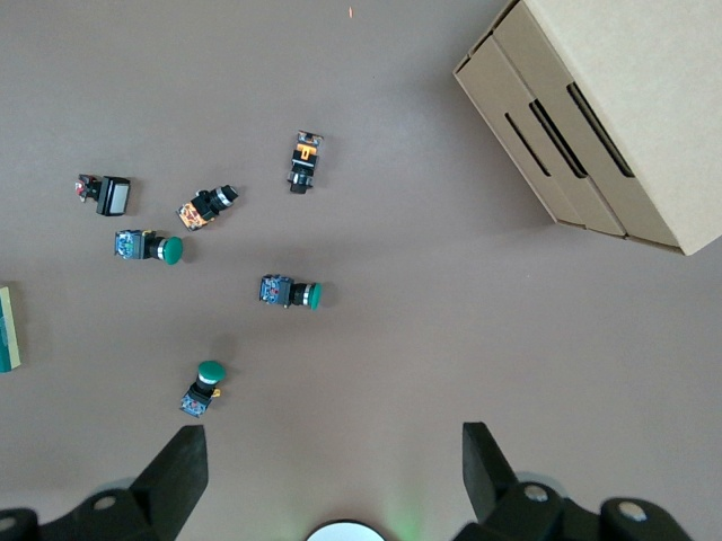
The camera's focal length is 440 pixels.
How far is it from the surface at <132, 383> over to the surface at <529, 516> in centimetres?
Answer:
68 centimeters
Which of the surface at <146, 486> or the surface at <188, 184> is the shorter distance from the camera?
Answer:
the surface at <146, 486>
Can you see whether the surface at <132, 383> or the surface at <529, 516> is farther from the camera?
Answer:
the surface at <132, 383>
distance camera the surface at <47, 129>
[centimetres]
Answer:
57 centimeters
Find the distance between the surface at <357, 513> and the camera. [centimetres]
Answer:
69 centimeters
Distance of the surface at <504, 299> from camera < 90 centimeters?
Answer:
yes
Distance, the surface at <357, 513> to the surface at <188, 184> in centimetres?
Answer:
56 centimeters
